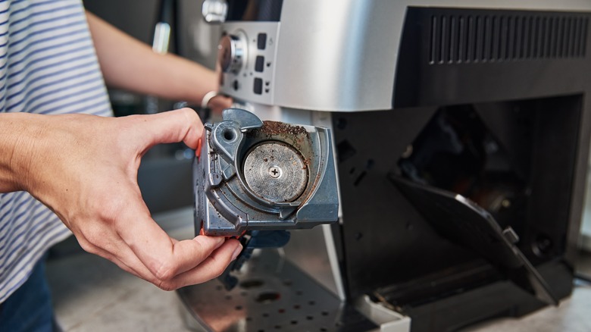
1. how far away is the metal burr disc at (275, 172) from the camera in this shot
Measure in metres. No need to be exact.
0.52
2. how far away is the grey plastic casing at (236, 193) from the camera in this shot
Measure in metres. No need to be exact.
0.51
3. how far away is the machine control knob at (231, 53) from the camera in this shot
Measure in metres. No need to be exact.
0.64
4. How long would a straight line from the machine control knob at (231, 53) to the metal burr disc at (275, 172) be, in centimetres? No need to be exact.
16
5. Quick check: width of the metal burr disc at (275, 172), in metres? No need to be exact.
0.04
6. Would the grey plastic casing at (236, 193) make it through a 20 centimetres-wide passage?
Yep
